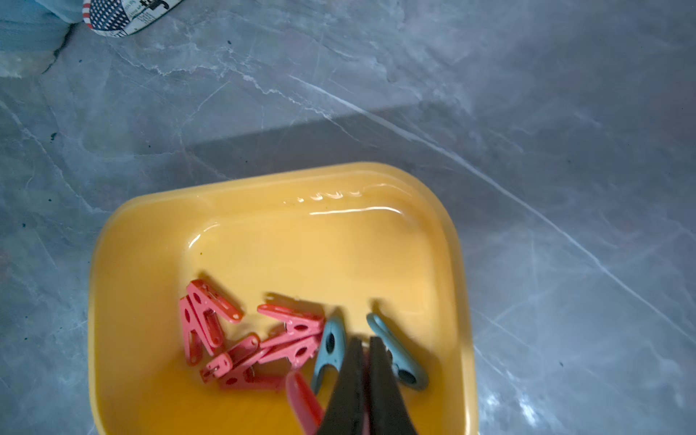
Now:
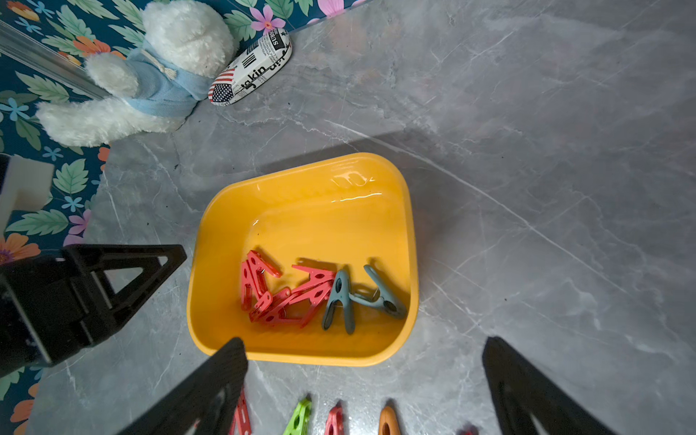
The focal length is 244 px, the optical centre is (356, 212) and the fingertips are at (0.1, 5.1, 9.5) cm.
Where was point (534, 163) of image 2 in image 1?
[615, 174]
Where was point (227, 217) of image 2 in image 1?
[146, 235]
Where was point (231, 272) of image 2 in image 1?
[165, 310]
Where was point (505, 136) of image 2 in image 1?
[574, 128]
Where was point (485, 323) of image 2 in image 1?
[533, 392]
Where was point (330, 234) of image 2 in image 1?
[312, 261]
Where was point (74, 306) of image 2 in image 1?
out of view
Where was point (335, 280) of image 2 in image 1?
[325, 334]
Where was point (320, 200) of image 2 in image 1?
[295, 210]
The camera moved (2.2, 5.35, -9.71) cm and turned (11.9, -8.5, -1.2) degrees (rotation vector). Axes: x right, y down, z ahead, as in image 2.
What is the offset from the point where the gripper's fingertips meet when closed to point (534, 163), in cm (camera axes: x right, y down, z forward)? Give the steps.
Same point in image 1: (615, 174)
Lens distortion: small
With the camera's turn undone = (615, 174) rotated by (-11.9, 8.5, 1.2) degrees = (704, 229)
Parallax in x = 704 - 534 = 170 px
Pixels from centre = 704 - 356 = 348 px
Depth = (focal length * move right - pixels from centre * move ahead) / parallax = (244 * 2.2 - 348 * (-9.71)) / 170 = (536.8 - (-3379.08)) / 170 = 3915.88 / 170 = 23.0 cm
Right of the camera ≈ 16.7 cm
Down from the camera ≈ -4.3 cm
Offset = (right, down, depth) - fingertips = (16.7, -4.3, 23.0) - (0.1, 5.1, 9.5) = (16.6, -9.4, 13.5) cm
Between the fingers? no
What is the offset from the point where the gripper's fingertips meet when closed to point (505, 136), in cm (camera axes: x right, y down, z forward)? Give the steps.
Same point in image 1: (574, 128)
Lens distortion: small
With the camera's turn undone = (574, 128) rotated by (-11.9, 8.5, 1.2) degrees = (637, 178)
Parallax in x = 637 - 505 = 132 px
Pixels from centre = 637 - 356 = 281 px
Depth = (focal length * move right - pixels from centre * move ahead) / parallax = (244 * 2.2 - 281 * (-9.71)) / 132 = (536.8 - (-2728.51)) / 132 = 3265.31 / 132 = 24.7 cm
Right of the camera ≈ 14.9 cm
Down from the camera ≈ -7.2 cm
Offset = (right, down, depth) - fingertips = (14.9, -7.2, 24.7) - (0.1, 5.1, 9.5) = (14.8, -12.3, 15.2) cm
Between the fingers? no
